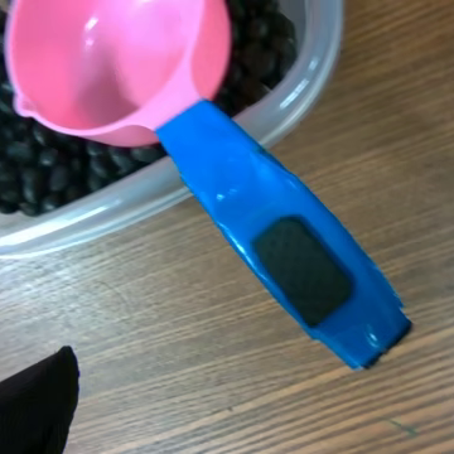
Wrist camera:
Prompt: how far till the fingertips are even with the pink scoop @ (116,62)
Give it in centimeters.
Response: It's 8.9 centimeters.

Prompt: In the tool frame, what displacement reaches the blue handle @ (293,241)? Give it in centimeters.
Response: It's 0.4 centimeters to the right, 2.6 centimeters up and 1.8 centimeters forward in the gripper's frame.

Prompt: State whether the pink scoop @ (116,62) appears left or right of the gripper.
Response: Left!

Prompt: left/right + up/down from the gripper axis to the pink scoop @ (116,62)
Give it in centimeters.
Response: The sideways and vertical offset from the gripper's axis to the pink scoop @ (116,62) is 5.9 centimeters to the left and 6.4 centimeters up.

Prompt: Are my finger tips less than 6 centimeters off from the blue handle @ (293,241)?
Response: Yes

